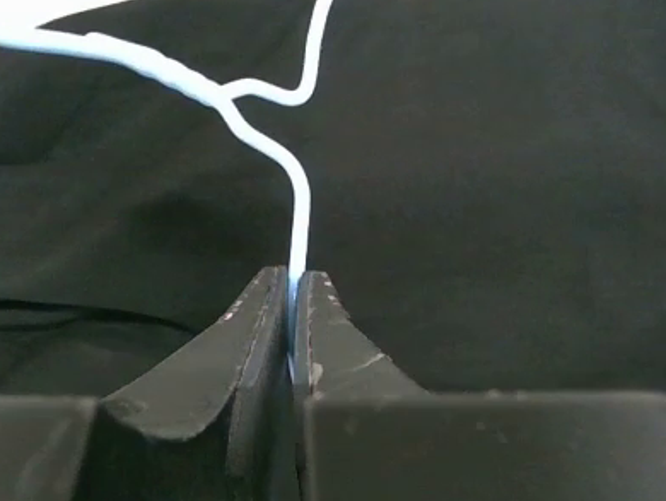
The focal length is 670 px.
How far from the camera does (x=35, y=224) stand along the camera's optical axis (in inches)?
9.56

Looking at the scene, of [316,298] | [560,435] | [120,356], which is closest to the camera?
[560,435]

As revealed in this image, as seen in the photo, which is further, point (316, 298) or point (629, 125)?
point (629, 125)

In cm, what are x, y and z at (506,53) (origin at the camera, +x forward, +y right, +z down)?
(25.5, 6.7, -7.6)

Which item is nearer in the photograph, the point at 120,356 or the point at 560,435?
the point at 560,435

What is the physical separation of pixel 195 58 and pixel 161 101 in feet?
0.079

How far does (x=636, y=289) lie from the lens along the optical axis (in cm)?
23.0

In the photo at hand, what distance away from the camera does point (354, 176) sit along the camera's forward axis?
242 millimetres

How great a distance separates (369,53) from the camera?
26.1cm

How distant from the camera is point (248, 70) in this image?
0.857ft

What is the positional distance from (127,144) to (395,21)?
0.384ft

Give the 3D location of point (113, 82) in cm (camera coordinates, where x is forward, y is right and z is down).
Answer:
(25.6, -8.5, -6.5)

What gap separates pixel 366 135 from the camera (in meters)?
0.248

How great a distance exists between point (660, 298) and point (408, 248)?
0.087 metres

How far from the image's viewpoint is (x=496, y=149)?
9.42 inches

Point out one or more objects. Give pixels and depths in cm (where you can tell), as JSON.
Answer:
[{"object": "trousers", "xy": [549, 135], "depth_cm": 23.9}, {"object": "hanger", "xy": [297, 204]}]

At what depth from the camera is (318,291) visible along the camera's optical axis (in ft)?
0.416

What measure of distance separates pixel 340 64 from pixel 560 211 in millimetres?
101
